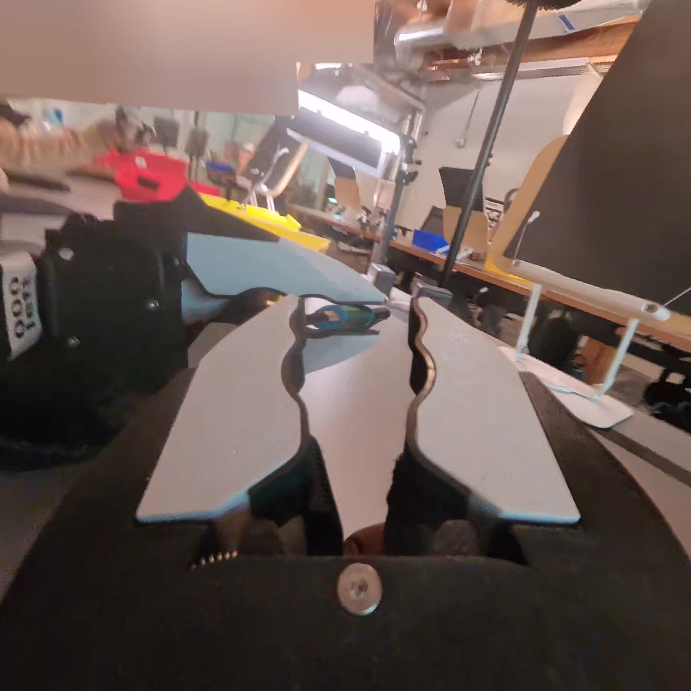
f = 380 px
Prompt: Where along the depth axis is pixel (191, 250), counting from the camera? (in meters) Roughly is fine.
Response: 0.17

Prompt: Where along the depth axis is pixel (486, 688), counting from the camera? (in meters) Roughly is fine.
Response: 0.04

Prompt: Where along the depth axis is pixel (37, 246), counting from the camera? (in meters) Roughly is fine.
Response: 0.18

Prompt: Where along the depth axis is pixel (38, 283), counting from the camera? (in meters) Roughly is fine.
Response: 0.17

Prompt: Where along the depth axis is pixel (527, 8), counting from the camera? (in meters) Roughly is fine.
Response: 1.42

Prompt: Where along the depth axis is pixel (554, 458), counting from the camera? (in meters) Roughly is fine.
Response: 0.07

